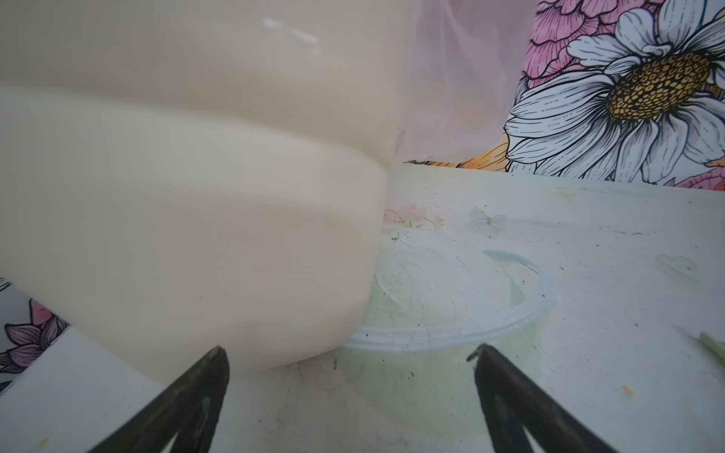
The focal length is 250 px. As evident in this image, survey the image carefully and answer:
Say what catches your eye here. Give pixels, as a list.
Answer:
- bin [197,197]
- clear tub [452,336]

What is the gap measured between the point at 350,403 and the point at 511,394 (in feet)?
0.445

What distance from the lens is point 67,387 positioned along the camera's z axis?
0.597 ft

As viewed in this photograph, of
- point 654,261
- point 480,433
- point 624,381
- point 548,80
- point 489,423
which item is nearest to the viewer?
point 489,423

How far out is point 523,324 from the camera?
22.4cm

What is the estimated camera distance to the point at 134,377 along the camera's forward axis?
18.7 centimetres

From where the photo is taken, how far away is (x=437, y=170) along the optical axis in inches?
16.66

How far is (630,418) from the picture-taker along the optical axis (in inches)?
6.89

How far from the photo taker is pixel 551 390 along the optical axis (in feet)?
0.611

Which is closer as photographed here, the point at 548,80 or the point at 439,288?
the point at 439,288

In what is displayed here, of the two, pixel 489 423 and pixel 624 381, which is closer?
pixel 489 423

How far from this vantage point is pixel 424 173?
1.367 ft

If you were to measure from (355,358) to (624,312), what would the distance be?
25.3 centimetres

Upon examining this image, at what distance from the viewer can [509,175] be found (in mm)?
416

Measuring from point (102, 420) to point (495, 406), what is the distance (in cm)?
23.9

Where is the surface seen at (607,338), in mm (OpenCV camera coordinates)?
(216, 95, 216)

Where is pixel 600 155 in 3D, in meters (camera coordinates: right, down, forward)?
(0.393, -0.094, 0.404)

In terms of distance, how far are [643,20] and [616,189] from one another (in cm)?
20.6
